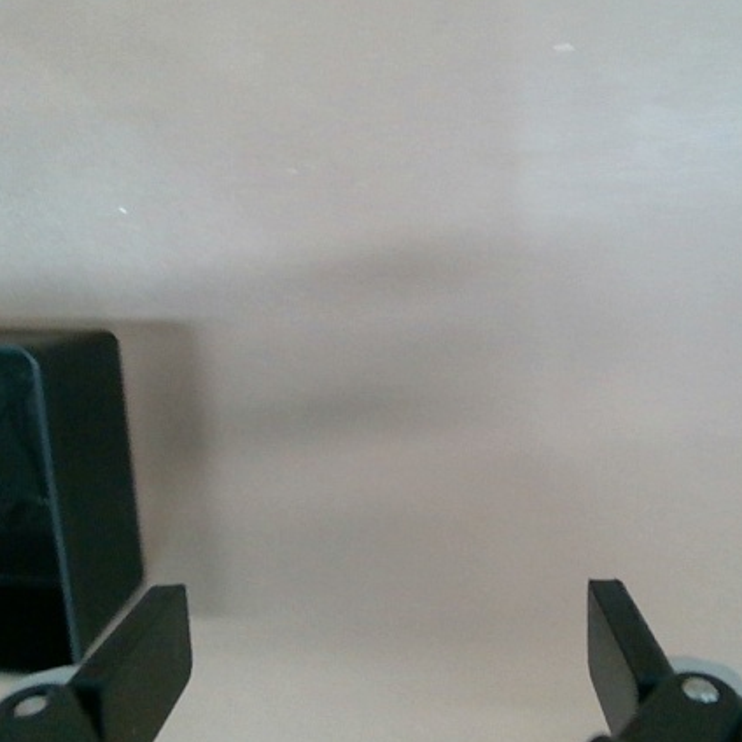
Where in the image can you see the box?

<81, 485>

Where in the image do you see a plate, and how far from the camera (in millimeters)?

Plate not found.

